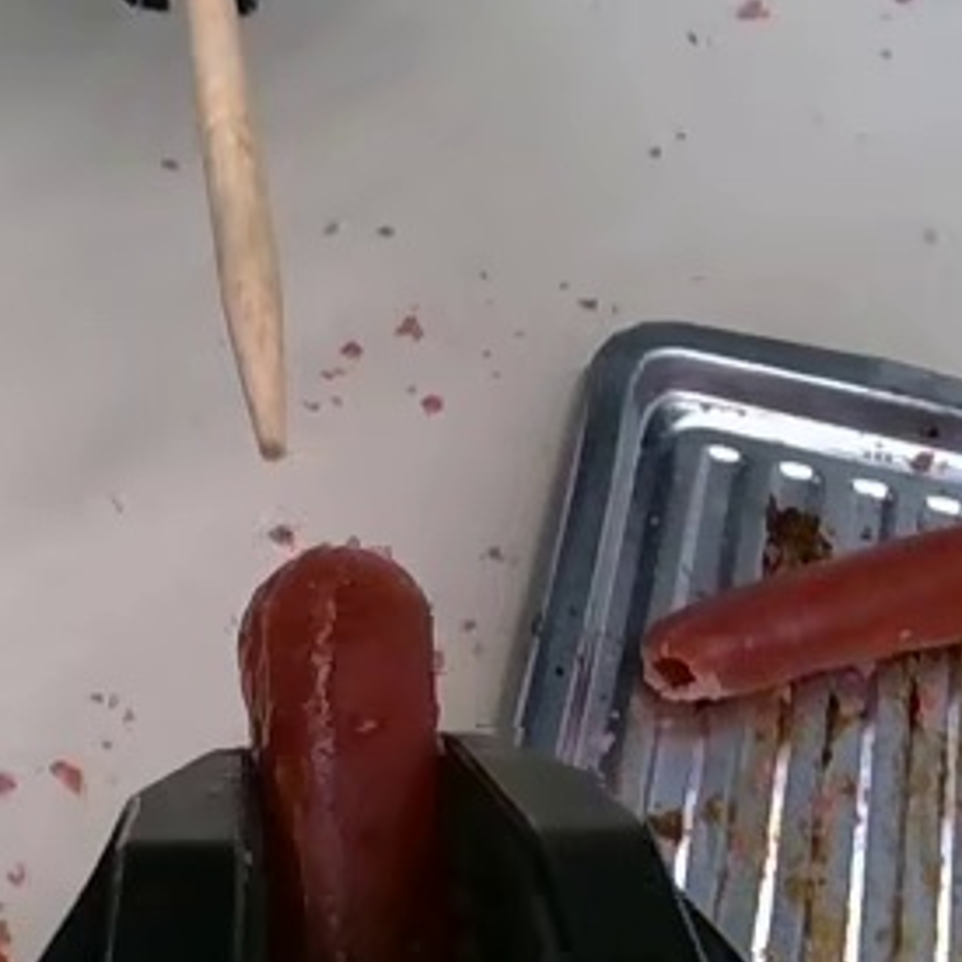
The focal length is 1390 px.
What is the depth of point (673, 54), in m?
0.292
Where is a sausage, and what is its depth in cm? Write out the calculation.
Pixel: (942, 585)
Edges: (910, 540), (939, 644)
Size in pixels = √((939 − 910)² + (644 − 540)²) = 108 px
Physical size ≈ 1.6 cm
Distance = focal length × physical size ÷ size in pixels = 1390 × 1.6 ÷ 108 = 20.6 cm
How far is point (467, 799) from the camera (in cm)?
8.9
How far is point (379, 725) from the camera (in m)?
0.092
